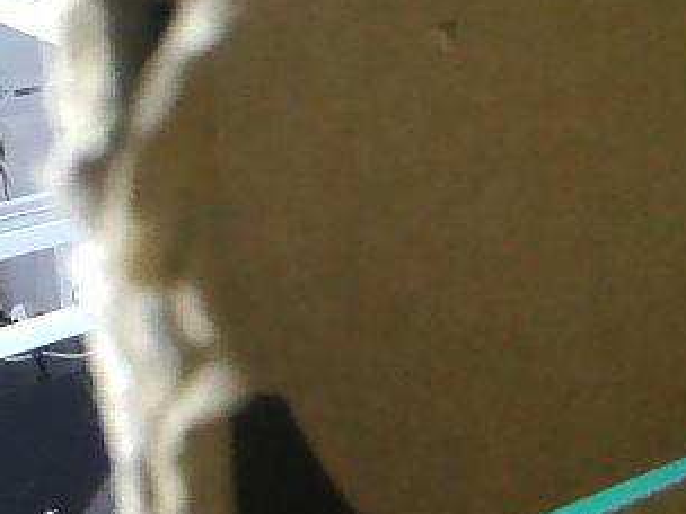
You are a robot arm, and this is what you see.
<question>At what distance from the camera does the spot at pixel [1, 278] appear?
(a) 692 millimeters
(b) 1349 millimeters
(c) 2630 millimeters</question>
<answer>(c)</answer>
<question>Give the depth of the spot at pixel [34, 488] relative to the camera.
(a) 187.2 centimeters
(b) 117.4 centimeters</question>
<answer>(a)</answer>
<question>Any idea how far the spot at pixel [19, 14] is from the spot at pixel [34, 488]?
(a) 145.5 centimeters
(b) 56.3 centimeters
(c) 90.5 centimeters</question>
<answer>(c)</answer>
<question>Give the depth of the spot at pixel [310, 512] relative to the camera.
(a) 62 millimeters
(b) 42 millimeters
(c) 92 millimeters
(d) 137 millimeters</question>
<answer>(c)</answer>
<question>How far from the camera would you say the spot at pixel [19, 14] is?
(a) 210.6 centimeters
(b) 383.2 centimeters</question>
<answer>(a)</answer>
